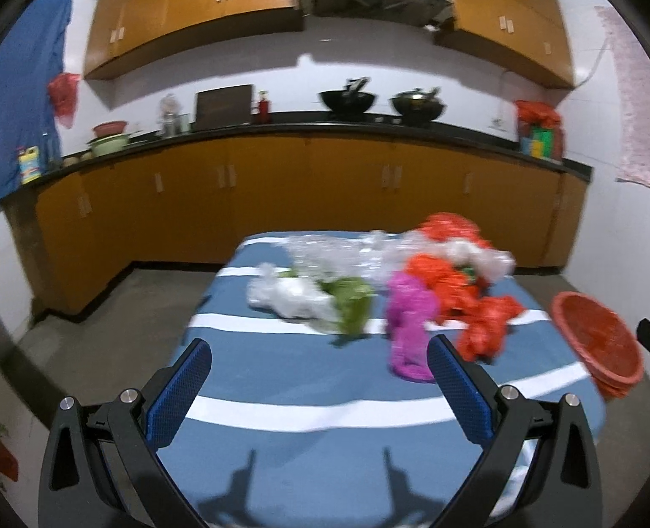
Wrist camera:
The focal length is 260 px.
**closer to camera: the spot at (325, 109) or the spot at (140, 360)?**
the spot at (140, 360)

**Check: the spot at (318, 75) nearer than 0.6 meters to camera?**
no

**Distance of the spot at (226, 70) from the lens, in m? Roughly is fine.**
1.3 meters

**Give me the range from the camera to the spot at (298, 105). I need it in m. Roughly is fine.**
1.4 meters

